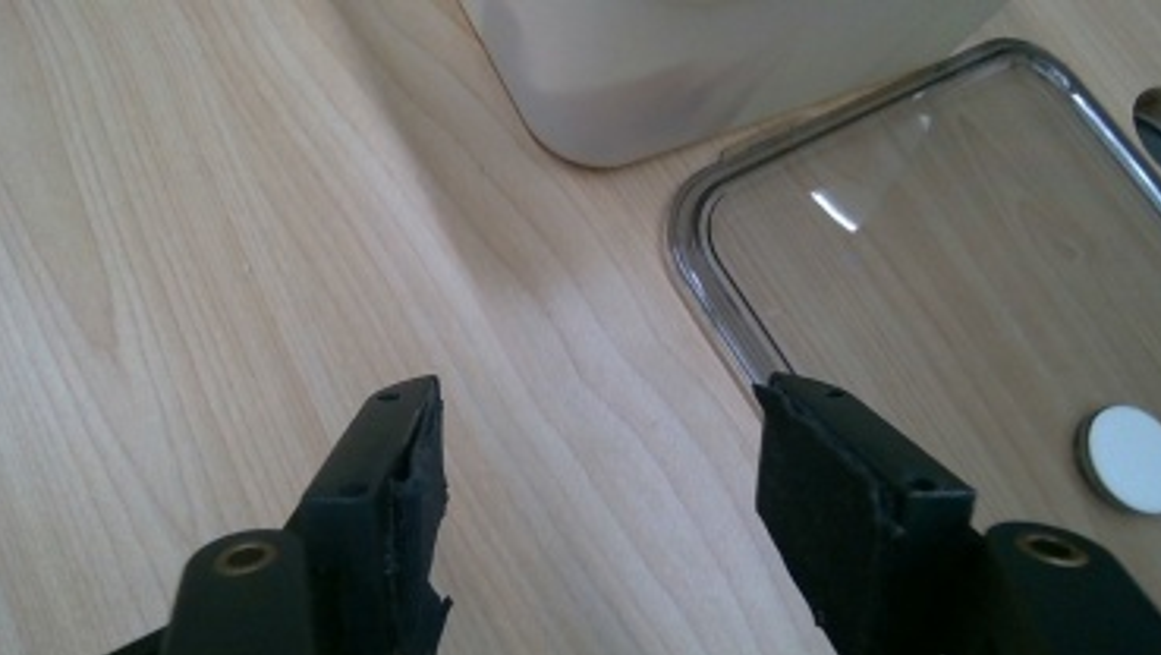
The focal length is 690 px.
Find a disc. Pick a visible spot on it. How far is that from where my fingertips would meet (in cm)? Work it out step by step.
Where the fingertips would meet: pixel (600, 417), depth ≈ 11.2 cm
Disc: pixel (1134, 461), depth ≈ 22.0 cm
Forward = object depth − fingertip depth = 22.0 − 11.2 = 10.8 cm
Right of the fingertips ≈ 18.2 cm
Down from the fingertips ≈ 2.1 cm
Distance = √(forward² + right² + down²) = √(10.8² + 18.2² + 2.1²) = 21.3 cm
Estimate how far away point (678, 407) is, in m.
0.199
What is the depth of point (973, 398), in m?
0.221
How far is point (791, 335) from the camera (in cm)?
21.3
